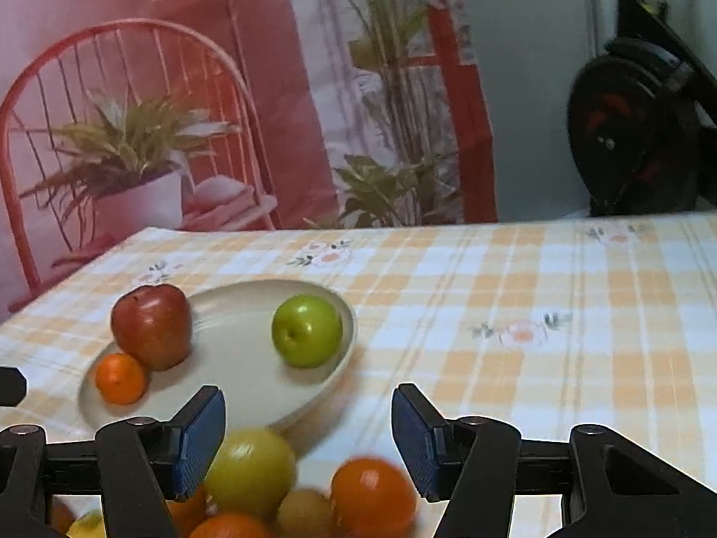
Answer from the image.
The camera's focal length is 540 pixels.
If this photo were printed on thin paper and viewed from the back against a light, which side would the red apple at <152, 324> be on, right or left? right
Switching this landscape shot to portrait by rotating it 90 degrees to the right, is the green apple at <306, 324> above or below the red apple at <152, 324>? below
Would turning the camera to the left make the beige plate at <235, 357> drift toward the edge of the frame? no
